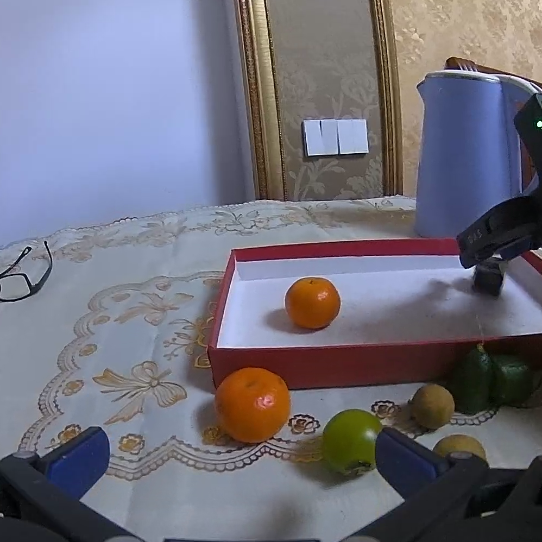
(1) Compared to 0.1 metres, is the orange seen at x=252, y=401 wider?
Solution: No
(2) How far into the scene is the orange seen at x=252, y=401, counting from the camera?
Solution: 21.5 centimetres
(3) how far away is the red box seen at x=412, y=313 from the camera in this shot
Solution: 32.7 centimetres
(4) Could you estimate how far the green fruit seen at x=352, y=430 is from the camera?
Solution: 18.9 centimetres
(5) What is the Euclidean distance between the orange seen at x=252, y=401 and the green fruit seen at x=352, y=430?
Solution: 5.6 centimetres
